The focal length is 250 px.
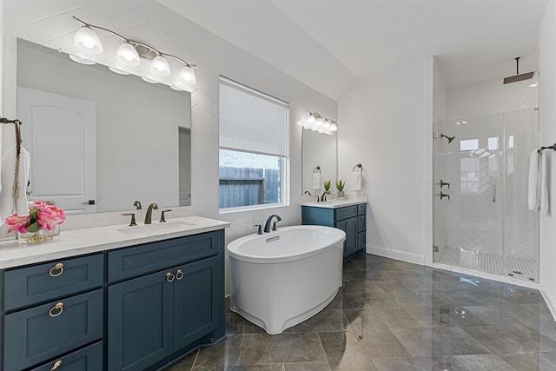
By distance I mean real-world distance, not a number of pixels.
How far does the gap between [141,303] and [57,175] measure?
38.4 inches

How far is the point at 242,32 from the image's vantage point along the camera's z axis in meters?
2.56

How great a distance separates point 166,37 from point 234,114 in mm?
922

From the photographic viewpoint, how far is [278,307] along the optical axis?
200cm

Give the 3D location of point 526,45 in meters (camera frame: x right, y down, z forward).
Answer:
(3.09, -1.74, 3.18)

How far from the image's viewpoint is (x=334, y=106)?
4328 mm

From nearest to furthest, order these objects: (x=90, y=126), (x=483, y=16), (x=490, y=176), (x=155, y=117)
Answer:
(x=90, y=126)
(x=155, y=117)
(x=483, y=16)
(x=490, y=176)

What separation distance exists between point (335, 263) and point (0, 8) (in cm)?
298

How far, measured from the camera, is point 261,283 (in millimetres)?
2020

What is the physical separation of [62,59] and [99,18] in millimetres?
415

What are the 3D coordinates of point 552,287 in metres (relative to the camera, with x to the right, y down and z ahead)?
(2.54, 0.94, 2.36)

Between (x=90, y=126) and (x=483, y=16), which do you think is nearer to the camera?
(x=90, y=126)

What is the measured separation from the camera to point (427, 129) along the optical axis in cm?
349

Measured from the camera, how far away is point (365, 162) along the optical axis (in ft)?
13.5

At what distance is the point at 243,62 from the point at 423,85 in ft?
8.17

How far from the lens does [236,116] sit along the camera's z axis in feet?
9.25

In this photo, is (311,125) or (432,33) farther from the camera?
(311,125)

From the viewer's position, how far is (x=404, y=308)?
2381mm

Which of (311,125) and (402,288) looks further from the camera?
(311,125)

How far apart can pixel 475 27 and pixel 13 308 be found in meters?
4.37

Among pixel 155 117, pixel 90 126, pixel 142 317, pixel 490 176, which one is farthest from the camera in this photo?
pixel 490 176

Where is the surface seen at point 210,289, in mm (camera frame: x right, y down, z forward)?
(-476, 737, 1802)

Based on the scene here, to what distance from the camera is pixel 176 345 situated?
1.60 metres
